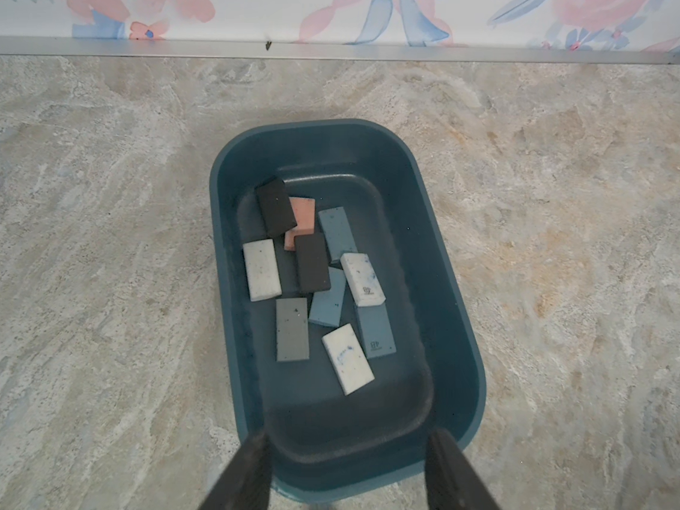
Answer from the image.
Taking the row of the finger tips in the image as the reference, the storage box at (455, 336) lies above it.
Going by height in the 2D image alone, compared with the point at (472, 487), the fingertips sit higher.
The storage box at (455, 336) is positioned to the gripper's right.
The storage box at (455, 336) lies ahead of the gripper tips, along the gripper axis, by 165 mm.
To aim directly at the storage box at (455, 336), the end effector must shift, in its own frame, down.
